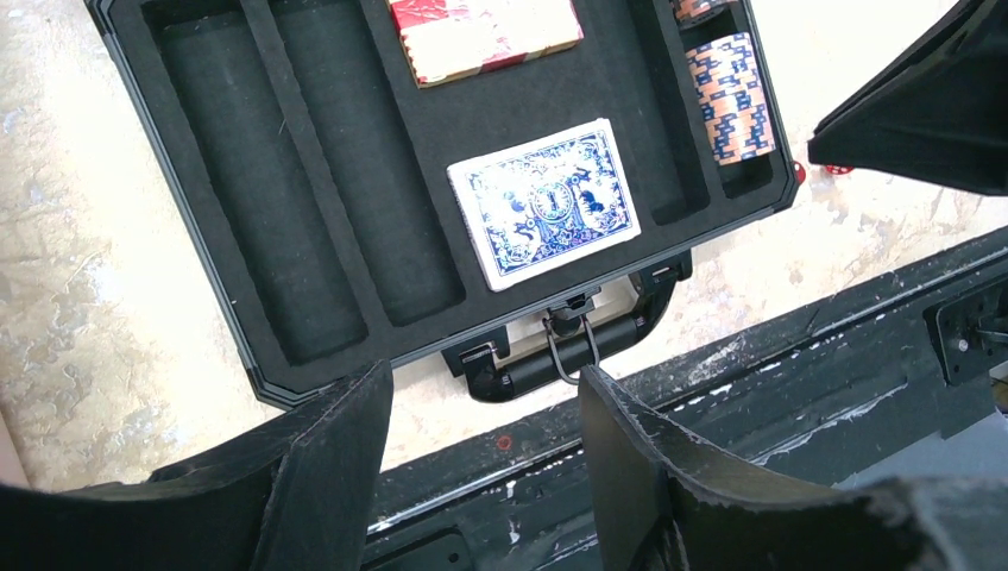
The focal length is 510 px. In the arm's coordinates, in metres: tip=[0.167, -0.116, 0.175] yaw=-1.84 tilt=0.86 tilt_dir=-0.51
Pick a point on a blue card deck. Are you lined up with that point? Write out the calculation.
Blue card deck: at (540, 193)
Going straight down, the gripper lands at: (434, 333)
Offset right in the image ≈ 0.054 m
Offset up in the image ≈ 0.072 m
Image right, in the arm's axes = (cos(yaw), sin(yaw)) = (cos(-1.84), sin(-1.84)) = (-0.266, -0.964)
Image up, in the arm's axes = (-sin(yaw), cos(yaw)) = (0.964, -0.266)
Move = offset right * image right + offset up * image up = 0.054 * (-0.266, -0.964) + 0.072 * (0.964, -0.266) = (0.055, -0.071) m
Target = tip + move = (0.167, -0.116) + (0.055, -0.071) = (0.222, -0.187) m
Length of the move = sqrt(0.055^2 + (-0.071)^2) = 0.090 m
Lined up (within 0.02 m)? 0.090 >= 0.02, so no
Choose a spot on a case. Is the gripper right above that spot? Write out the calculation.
Case: at (306, 143)
Going straight down, the gripper lands at: (434, 333)
Offset right in the image ≈ -0.061 m
Offset up in the image ≈ 0.090 m
Image right, in the arm's axes = (cos(yaw), sin(yaw)) = (cos(-1.84), sin(-1.84)) = (-0.266, -0.964)
Image up, in the arm's axes = (-sin(yaw), cos(yaw)) = (0.964, -0.266)
Move = offset right * image right + offset up * image up = -0.061 * (-0.266, -0.964) + 0.090 * (0.964, -0.266) = (0.103, 0.035) m
Target = tip + move = (0.167, -0.116) + (0.103, 0.035) = (0.270, -0.081) m
Length of the move = sqrt(0.103^2 + 0.035^2) = 0.109 m
Lined up (within 0.02 m)? 0.109 >= 0.02, so no
